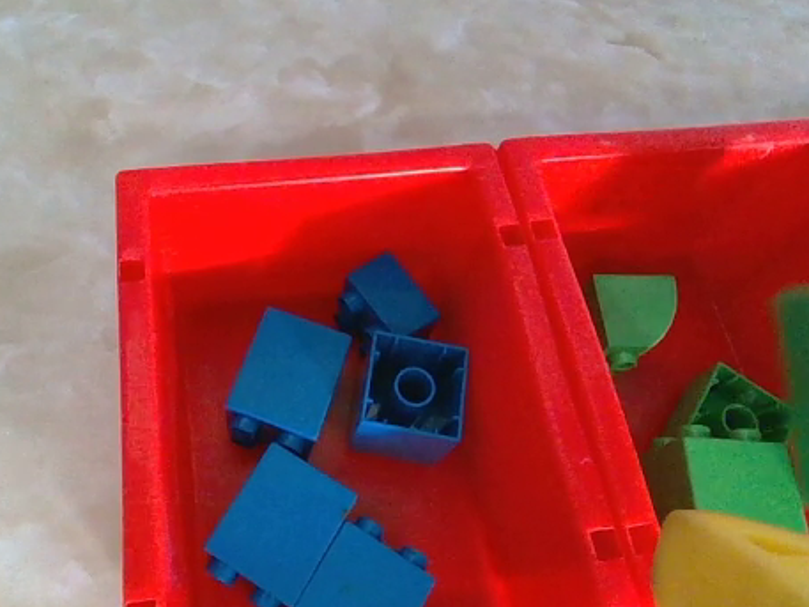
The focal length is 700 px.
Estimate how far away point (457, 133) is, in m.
0.324
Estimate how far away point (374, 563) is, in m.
0.207
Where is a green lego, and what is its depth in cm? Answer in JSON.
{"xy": [634, 301], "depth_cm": 25.0}
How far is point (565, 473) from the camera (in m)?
0.178
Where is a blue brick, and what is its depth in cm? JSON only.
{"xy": [271, 538], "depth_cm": 20.9}
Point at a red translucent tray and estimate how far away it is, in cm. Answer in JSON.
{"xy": [535, 526], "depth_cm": 19.9}
